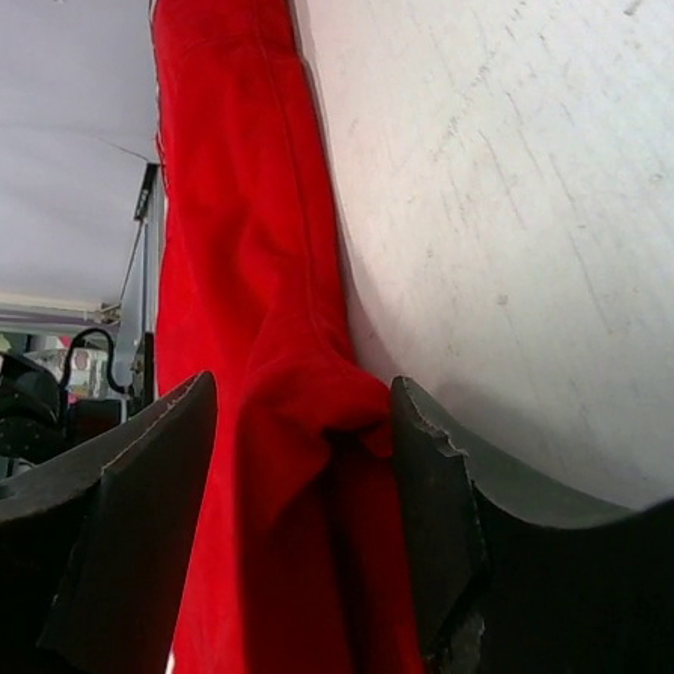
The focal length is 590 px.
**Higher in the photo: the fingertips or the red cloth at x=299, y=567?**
the fingertips

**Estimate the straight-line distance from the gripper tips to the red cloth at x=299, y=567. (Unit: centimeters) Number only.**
4.4

